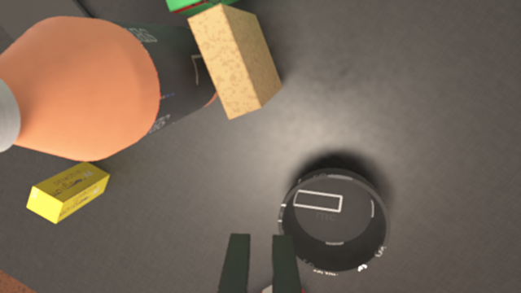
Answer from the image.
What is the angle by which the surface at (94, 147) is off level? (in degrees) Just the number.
63
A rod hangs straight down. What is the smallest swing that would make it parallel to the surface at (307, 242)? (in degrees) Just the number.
20
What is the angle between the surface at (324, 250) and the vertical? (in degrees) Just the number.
20
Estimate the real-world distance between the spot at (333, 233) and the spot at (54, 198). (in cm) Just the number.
22.2
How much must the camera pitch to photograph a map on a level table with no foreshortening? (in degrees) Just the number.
19
